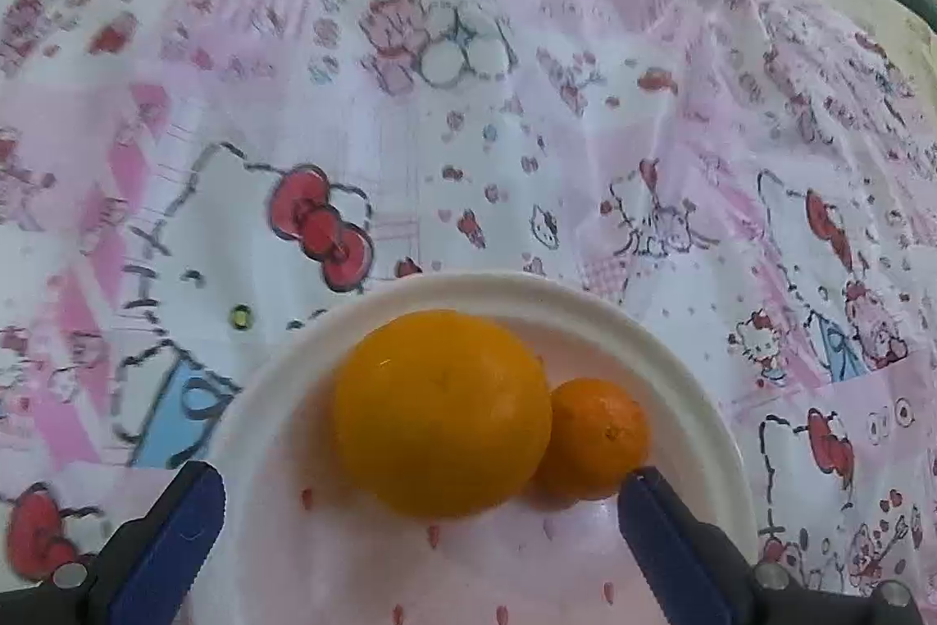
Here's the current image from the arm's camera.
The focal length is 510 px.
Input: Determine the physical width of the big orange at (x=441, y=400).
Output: Approximately 6.4 centimetres
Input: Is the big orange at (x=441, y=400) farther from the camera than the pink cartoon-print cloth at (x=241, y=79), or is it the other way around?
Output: The pink cartoon-print cloth
